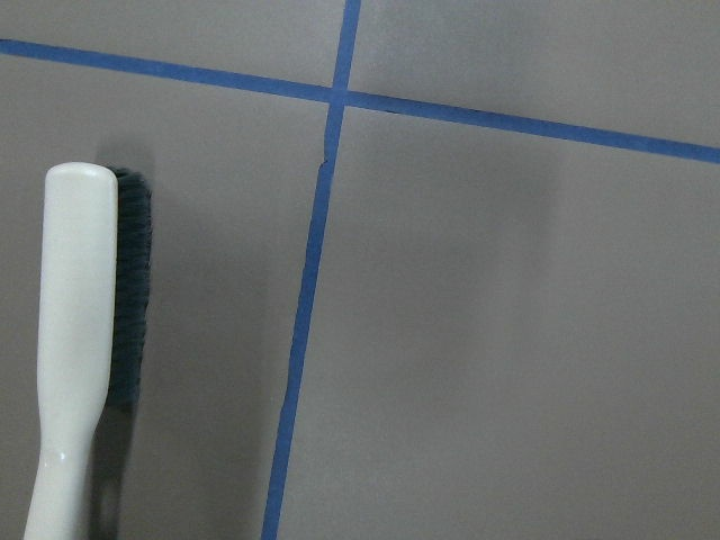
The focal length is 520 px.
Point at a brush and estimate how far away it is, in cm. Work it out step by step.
Pixel: (96, 216)
Edge pixels: (37, 350), (140, 356)
Apparent size = sqrt((140 - 37)^2 + (356 - 350)^2) = 103 px
Physical size ≈ 6.2 cm
Distance = focal length * physical size / apparent size = 520 * 6.2 / 103 = 31.3 cm
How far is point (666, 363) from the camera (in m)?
0.342
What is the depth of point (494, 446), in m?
0.341
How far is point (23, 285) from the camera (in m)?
0.341
